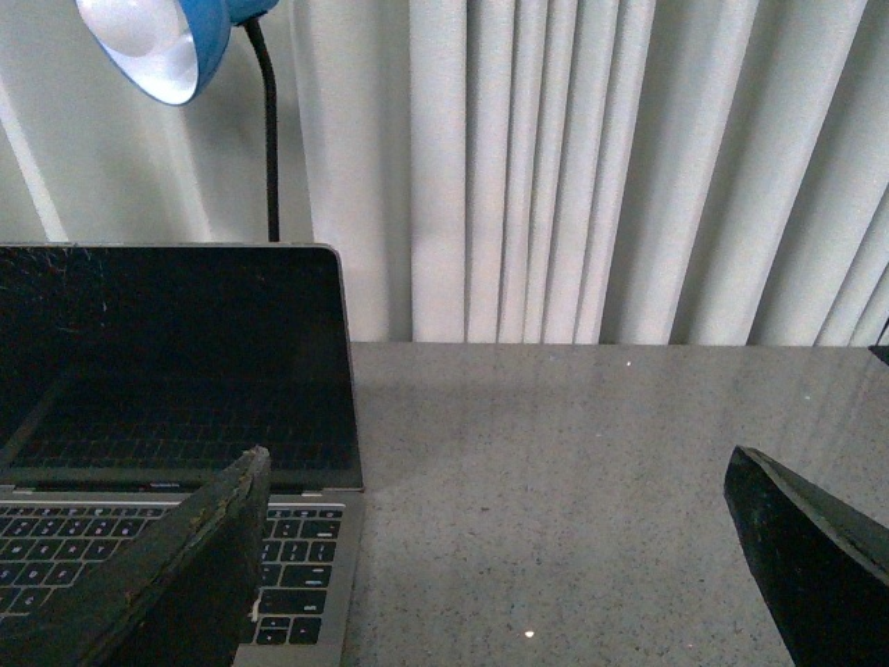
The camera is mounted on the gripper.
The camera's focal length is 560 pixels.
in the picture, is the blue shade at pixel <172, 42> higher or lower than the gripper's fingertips higher
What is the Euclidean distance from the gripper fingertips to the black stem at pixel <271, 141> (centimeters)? 43.0 centimeters
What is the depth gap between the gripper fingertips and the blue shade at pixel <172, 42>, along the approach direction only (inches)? 12.8 inches
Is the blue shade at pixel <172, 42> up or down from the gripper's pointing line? up
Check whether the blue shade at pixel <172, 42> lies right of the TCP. no
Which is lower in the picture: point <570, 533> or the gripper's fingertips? point <570, 533>
